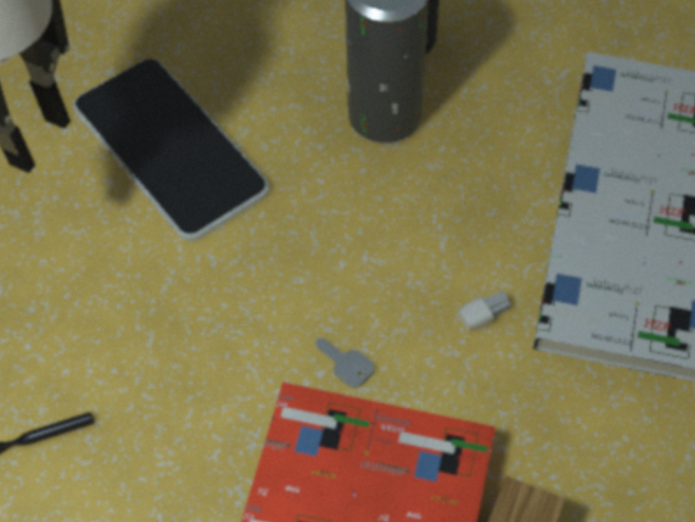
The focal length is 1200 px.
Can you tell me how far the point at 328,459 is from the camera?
715 millimetres

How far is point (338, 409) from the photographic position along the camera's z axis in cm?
73.2

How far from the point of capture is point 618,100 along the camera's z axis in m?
0.861

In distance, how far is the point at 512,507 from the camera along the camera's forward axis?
0.686 meters

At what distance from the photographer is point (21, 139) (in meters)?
0.680

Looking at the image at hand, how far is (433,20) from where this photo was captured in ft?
2.878

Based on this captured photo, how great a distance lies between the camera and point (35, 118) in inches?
34.69

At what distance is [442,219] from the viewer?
2.728 ft

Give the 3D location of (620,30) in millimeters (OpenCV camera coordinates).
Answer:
(210, -177, 918)

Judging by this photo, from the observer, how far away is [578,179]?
0.826 metres
